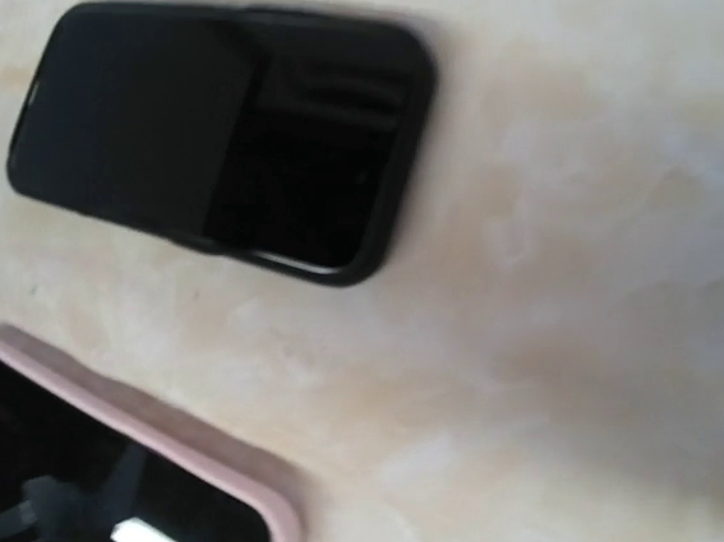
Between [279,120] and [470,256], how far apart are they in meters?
0.068

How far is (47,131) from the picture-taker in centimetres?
21.9

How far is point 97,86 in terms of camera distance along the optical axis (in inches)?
8.40

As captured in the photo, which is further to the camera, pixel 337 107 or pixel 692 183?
pixel 337 107

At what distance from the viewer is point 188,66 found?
200mm

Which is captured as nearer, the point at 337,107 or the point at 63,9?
the point at 337,107

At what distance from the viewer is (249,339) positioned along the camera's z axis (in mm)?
190

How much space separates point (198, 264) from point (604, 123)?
12.6 cm

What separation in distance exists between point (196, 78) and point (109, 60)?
41 millimetres

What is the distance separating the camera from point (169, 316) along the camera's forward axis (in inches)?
7.93

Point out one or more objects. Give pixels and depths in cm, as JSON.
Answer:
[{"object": "black case", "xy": [226, 138], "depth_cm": 19.1}]

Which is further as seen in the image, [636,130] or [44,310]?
[44,310]

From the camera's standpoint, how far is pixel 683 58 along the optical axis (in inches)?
6.15

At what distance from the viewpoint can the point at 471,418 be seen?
0.541 ft

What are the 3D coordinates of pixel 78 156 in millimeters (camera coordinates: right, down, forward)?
(-98, -39, 212)

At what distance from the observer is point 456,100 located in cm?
17.7

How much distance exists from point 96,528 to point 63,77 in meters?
0.157

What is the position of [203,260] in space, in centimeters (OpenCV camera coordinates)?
(-4.9, -0.3, 20.0)
